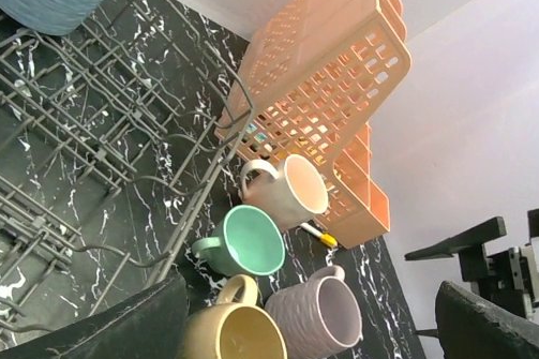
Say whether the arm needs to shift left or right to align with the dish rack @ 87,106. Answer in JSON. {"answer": "left"}
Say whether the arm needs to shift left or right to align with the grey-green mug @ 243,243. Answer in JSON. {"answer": "left"}
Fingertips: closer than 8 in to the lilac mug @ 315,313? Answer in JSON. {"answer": false}
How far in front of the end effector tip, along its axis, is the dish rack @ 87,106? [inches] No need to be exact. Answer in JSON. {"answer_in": 12}
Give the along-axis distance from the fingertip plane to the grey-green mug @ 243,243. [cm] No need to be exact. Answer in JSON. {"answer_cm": 24}
